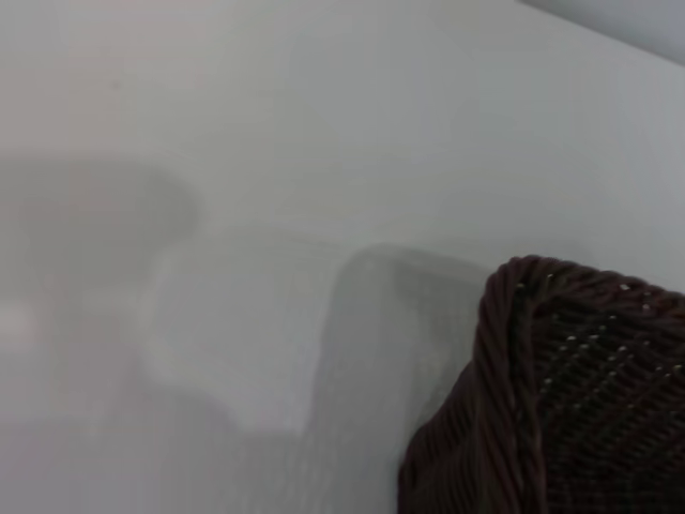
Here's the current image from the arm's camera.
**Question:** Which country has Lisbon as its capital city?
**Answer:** Portugal

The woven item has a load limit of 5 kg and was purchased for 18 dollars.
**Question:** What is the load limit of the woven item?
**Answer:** 5 kg

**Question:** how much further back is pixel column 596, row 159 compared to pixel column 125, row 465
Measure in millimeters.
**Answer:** approx. 146mm

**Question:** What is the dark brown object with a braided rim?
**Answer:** A woven basket

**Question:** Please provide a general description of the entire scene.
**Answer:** A dark brown woven basket with a braided rim is partly visible in the lower right corner, resting on a plain, pale surface. Soft grey shadows fall across the surface to the left of the basket. The remainder of the surface appears empty.

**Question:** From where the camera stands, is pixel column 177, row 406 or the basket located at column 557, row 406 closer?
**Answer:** pixel column 177, row 406

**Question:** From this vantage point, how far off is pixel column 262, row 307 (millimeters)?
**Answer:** approx. 274mm

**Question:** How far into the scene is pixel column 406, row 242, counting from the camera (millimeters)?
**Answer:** approx. 314mm

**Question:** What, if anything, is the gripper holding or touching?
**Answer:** No gripper is visible, and nothing is seen being held.

